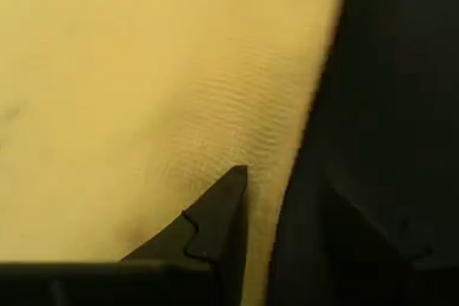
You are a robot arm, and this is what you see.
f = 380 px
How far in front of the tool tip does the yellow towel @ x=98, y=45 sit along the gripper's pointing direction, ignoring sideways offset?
about 40 mm
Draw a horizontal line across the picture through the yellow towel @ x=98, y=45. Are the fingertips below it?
yes
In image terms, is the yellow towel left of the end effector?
yes
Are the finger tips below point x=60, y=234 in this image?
no
